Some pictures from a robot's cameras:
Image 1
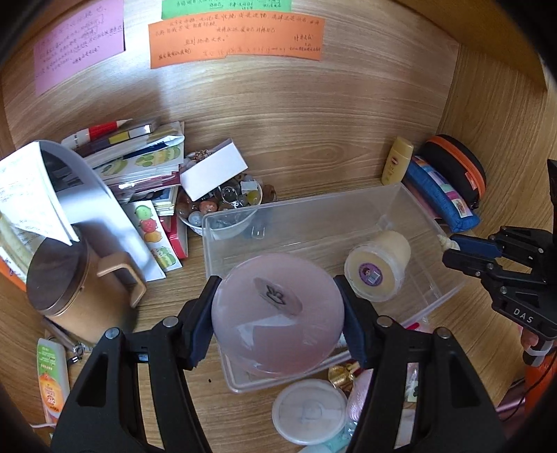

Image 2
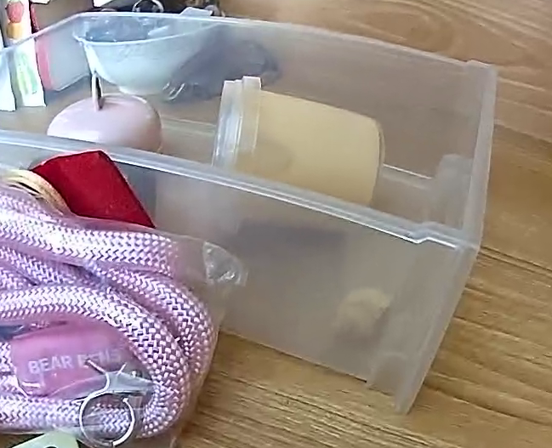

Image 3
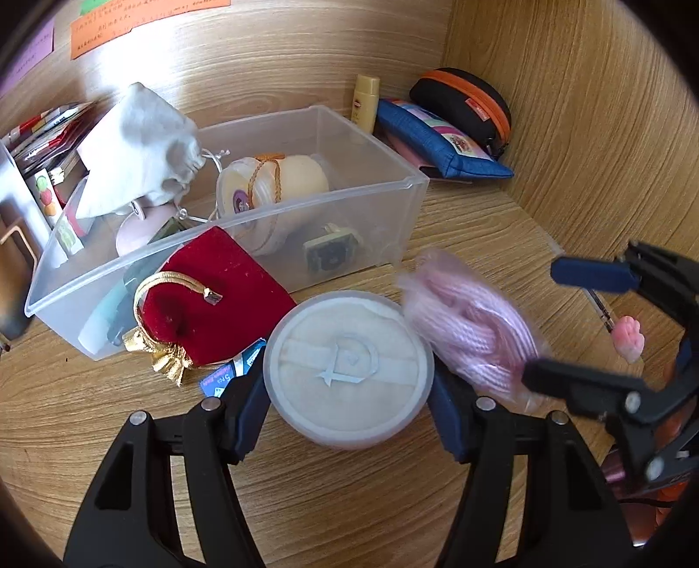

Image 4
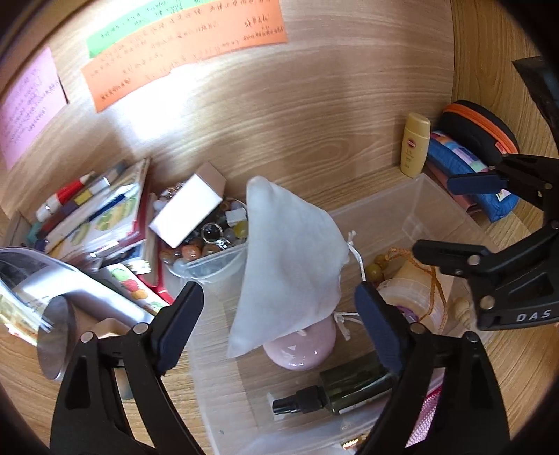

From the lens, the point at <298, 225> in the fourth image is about 12.8 cm away.
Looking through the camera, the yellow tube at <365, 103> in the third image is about 29.2 cm away.
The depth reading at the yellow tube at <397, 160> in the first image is 33.2 cm.
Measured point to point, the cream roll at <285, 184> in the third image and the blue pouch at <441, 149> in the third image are 17.6 cm apart.
